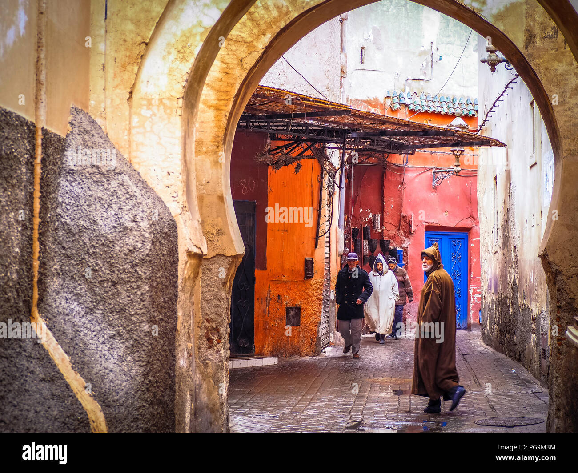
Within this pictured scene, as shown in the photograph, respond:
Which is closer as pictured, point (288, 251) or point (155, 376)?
point (155, 376)

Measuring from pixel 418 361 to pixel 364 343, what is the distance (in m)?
7.16

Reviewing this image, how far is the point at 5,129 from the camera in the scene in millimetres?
3014

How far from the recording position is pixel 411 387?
824cm

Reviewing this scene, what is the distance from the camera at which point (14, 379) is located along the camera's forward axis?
10.1 ft

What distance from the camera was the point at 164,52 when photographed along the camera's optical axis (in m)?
3.99

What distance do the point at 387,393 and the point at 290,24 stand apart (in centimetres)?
461

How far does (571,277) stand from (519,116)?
6745 millimetres

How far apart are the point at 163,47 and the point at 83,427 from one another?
2.36m

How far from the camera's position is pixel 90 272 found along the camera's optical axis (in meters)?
3.53

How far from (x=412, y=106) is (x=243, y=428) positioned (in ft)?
43.3

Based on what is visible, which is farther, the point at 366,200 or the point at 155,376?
the point at 366,200

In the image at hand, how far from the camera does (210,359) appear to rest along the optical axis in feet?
16.1

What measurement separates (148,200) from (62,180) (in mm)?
525

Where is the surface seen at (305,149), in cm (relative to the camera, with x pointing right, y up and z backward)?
(28, 143, -1023)

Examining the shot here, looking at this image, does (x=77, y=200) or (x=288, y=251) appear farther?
(x=288, y=251)

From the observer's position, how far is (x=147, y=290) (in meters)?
3.62

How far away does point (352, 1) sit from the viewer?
5.30m

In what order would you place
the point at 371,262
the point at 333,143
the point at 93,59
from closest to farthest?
the point at 93,59 < the point at 333,143 < the point at 371,262

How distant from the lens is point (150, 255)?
3.65 meters

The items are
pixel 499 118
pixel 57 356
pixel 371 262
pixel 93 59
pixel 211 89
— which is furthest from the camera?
pixel 371 262

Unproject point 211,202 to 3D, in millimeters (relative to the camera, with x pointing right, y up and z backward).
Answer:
(-604, 268, -4848)

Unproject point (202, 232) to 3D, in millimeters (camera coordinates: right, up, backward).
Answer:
(-600, 31, -4273)
